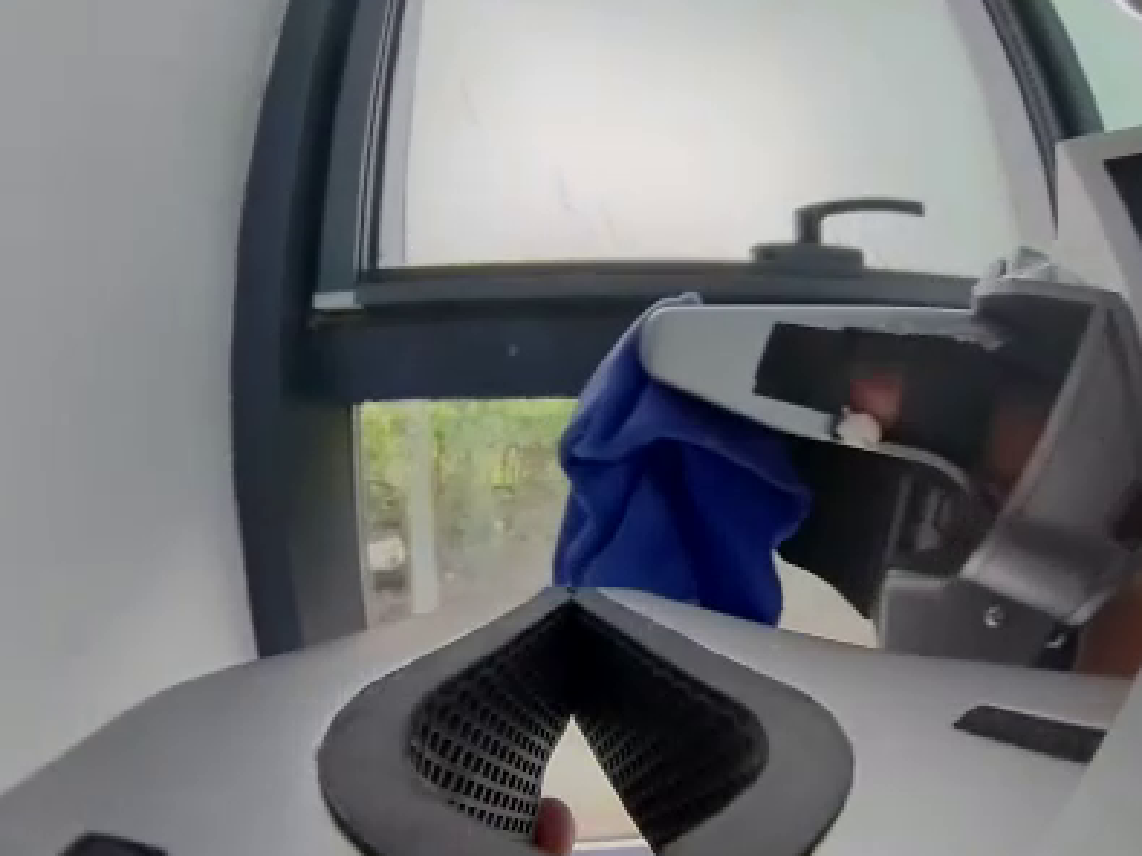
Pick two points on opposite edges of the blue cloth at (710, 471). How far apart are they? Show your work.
Real size ~ 8.4 cm
Edges: (561, 444), (806, 490)
Apparent size = sqrt((806 - 561)**2 + (490 - 444)**2) = 249 px
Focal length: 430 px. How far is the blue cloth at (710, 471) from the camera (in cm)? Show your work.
Depth = focal length * real size / apparent size = 430 * 8.4 / 249 = 14.5 cm
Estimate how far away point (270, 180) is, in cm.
28.3
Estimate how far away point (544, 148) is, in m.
0.459
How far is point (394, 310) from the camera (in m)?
0.338
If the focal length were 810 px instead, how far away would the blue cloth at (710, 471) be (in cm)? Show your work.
Depth = focal length * real size / apparent size = 810 * 8.4 / 249 = 27.3 cm
